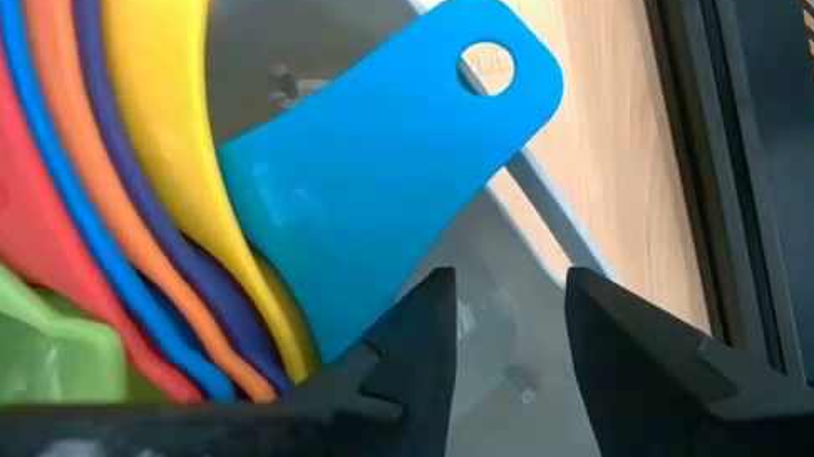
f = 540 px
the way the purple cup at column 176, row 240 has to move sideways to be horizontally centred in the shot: right.
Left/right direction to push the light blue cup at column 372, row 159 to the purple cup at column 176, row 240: left.
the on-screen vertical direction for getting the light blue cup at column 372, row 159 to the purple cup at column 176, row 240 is down
